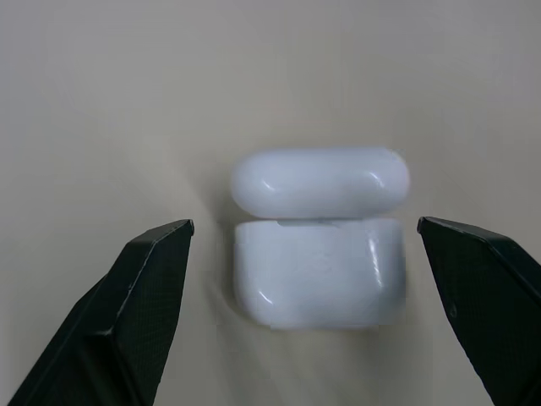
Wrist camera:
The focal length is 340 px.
Operator: Distance from the white case located at 320,254 to pixel 391,268?
Robot: 0.8 inches
Operator: How far is the white case located at 320,254 from where the picture was taken?
Robot: 3.8 inches
Operator: Please estimate how far pixel 490,366 lies from pixel 210,252.
Robot: 3.3 inches
Operator: How far away from the viewer does pixel 391,268 sit?
Robot: 3.7 inches
Operator: Let me know whether pixel 379,223 is farther from the camera than 1.6 inches. (Y/N)
Robot: Y
Operator: Identify the one closer to the camera: pixel 336,210 or pixel 213,219.
Robot: pixel 336,210
Operator: Depth estimate for pixel 210,252, please.
Robot: 4.6 inches
Operator: From the camera, how far is pixel 490,366?
Robot: 2.7 inches
